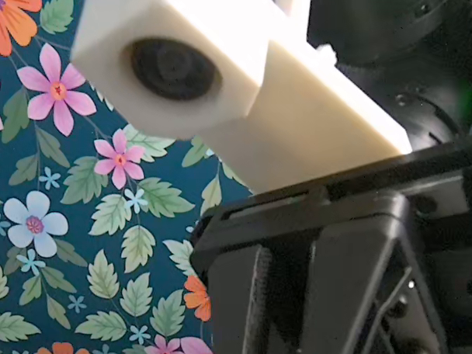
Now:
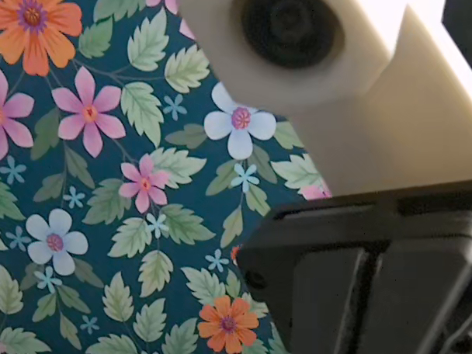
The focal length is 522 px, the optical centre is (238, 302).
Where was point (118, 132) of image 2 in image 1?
[88, 108]
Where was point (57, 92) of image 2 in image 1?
[23, 71]
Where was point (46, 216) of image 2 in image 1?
[23, 199]
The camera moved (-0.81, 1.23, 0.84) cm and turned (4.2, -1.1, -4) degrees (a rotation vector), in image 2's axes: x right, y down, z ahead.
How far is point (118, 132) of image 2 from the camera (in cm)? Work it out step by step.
Same point in image 1: (88, 108)
Lens distortion: small, but non-square pixels can throw off triangulation
Depth ≈ 66.1 cm
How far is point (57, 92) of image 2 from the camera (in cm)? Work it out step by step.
Same point in image 1: (23, 71)
Lens distortion: small, but non-square pixels can throw off triangulation
Depth ≈ 64.8 cm
